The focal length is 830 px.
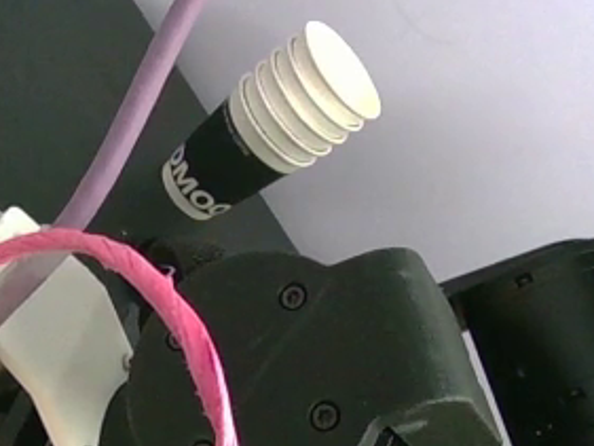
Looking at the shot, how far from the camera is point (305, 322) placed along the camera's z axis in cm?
17.3

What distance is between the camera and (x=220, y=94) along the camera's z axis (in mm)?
880

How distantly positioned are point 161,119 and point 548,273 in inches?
22.40

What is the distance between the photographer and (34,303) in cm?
23.2

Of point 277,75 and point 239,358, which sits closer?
point 239,358

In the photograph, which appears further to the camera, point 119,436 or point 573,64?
point 573,64

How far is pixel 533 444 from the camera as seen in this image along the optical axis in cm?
22.7

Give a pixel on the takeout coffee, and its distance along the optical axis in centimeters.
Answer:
(286,119), 64.0 centimeters

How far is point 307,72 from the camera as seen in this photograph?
2.051 ft

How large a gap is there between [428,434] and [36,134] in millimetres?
504

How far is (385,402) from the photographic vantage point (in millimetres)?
161

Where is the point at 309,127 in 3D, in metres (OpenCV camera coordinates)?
(0.008, -0.071, 0.642)

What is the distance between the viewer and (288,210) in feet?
2.903

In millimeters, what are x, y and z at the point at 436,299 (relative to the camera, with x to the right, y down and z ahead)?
(29, 16, 176)

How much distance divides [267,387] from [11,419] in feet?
0.421

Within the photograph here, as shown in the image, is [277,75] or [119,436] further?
[277,75]

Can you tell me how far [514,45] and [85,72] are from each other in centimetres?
37.7

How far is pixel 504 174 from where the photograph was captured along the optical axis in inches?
31.33
